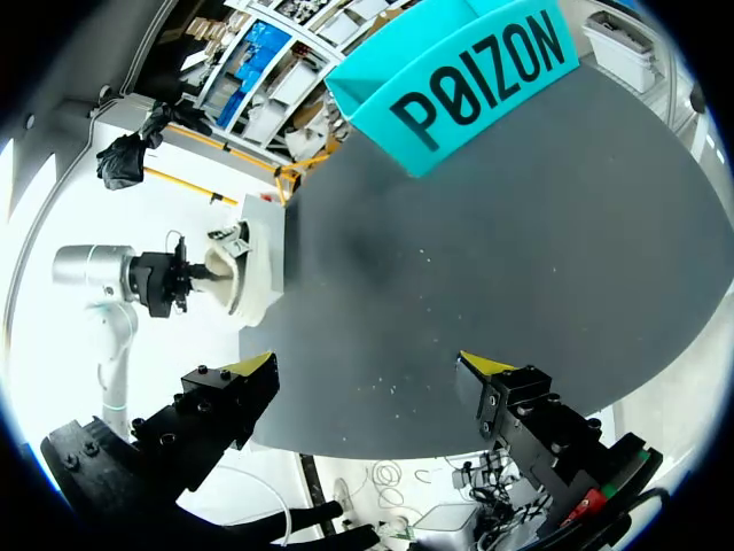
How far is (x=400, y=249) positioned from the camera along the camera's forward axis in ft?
1.16

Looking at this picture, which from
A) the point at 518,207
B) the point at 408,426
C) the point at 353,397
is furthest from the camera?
the point at 353,397

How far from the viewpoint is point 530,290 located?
21.5 centimetres

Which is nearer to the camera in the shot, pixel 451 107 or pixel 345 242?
pixel 451 107

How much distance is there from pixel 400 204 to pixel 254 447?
1226mm

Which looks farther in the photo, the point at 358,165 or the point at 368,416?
the point at 358,165

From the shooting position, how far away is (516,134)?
0.25m

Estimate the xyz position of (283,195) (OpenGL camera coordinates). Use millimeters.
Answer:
(-863, 778, -2259)

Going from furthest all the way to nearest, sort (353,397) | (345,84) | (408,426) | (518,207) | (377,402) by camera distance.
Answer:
1. (345,84)
2. (353,397)
3. (377,402)
4. (408,426)
5. (518,207)

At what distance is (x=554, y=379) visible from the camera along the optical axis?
172 mm

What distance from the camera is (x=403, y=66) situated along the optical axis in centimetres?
38.5

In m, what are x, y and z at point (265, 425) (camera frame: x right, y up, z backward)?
(-0.282, -0.415, -0.521)

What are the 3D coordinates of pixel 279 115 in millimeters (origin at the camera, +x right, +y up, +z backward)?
(-818, 1430, -1757)

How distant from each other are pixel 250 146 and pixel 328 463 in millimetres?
2805

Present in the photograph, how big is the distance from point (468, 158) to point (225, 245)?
373mm

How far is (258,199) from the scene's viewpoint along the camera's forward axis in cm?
63.5

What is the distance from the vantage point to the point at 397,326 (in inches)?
12.75

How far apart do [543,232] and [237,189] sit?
2408 millimetres

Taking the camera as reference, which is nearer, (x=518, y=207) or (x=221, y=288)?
(x=518, y=207)

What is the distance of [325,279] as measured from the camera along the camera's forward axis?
465 mm

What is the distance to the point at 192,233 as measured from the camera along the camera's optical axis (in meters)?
1.49

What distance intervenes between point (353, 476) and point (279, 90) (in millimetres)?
2910

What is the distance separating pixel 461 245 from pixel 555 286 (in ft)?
0.42
